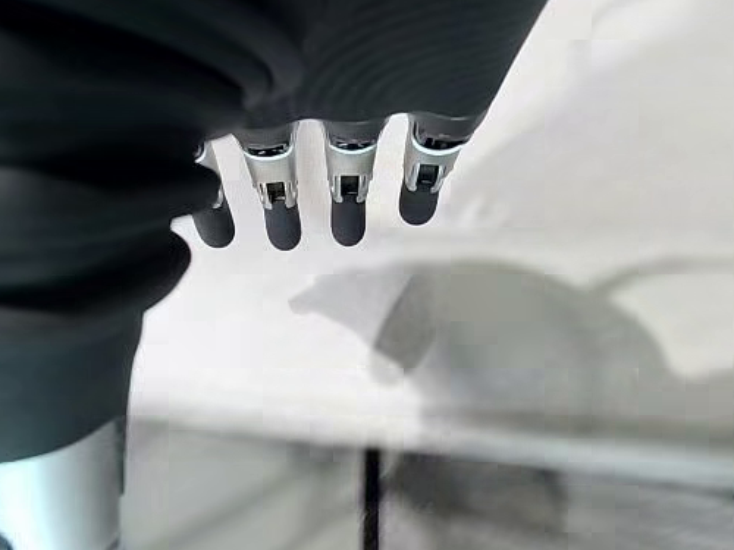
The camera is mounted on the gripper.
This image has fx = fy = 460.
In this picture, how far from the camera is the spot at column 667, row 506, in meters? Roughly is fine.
Its depth is about 0.19 meters.
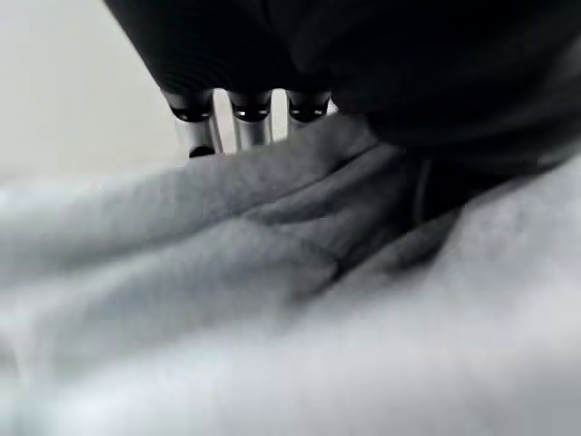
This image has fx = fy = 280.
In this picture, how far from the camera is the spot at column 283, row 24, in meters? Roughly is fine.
Its depth is about 0.05 meters.
